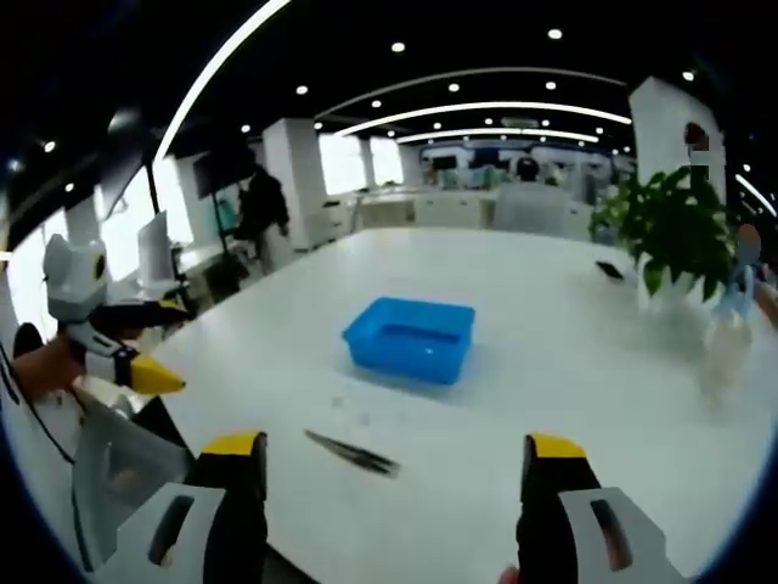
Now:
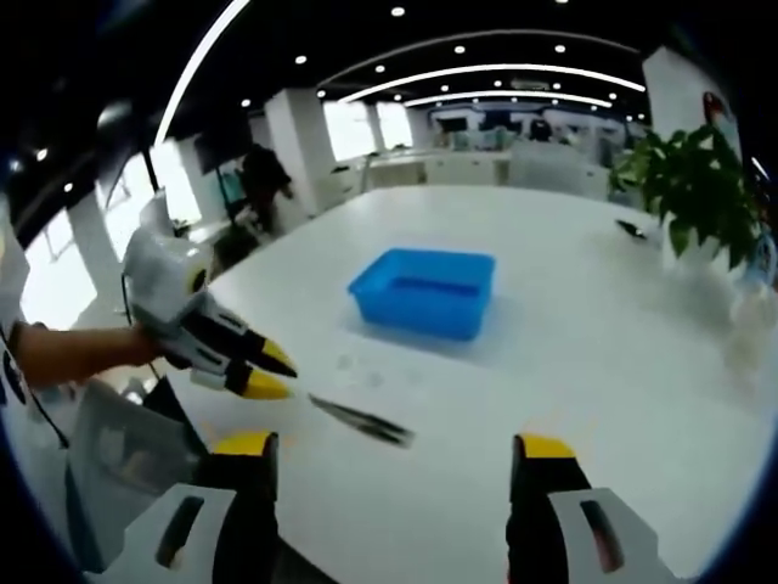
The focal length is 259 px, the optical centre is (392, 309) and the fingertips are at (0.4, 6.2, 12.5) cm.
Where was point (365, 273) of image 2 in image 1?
[357, 320]
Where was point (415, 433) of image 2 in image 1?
[401, 465]
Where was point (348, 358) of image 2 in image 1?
[340, 399]
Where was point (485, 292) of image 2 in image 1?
[465, 340]
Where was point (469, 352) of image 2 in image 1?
[451, 394]
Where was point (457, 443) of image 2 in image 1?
[440, 473]
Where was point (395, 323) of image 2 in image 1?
[384, 367]
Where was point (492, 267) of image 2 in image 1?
[473, 317]
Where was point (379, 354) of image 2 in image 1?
[369, 396]
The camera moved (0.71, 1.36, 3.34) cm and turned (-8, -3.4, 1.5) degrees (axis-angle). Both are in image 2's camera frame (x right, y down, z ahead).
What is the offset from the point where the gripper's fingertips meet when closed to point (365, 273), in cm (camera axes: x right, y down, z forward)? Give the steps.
Same point in image 1: (357, 320)
Lens distortion: too large to triangulate
Depth ≈ 36.0 cm
Right of the camera = (x - centre x) * depth / focal length = (365 - 392) * 36.0 / 259 = -3.8 cm
Down from the camera = (y - centre y) * depth / focal length = (273 - 309) * 36.0 / 259 = -5.0 cm
From the fingertips = (right, down, depth) - fingertips = (-3.8, -5.0, 36.0) - (0.4, 6.2, 12.5) = (-4.2, -11.2, 23.5) cm
Is that point where the fingertips would close? no
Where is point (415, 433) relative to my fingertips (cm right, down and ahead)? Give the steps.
Same point in image 1: (401, 465)
Lens distortion: too large to triangulate
Depth ≈ 21.2 cm
Right of the camera ≈ 2.0 cm
Down from the camera ≈ 11.1 cm
From the fingertips = (right, down, depth) - fingertips = (2.0, 11.1, 21.2) - (0.4, 6.2, 12.5) = (1.6, 4.9, 8.7) cm
Is that point where the fingertips would close? no
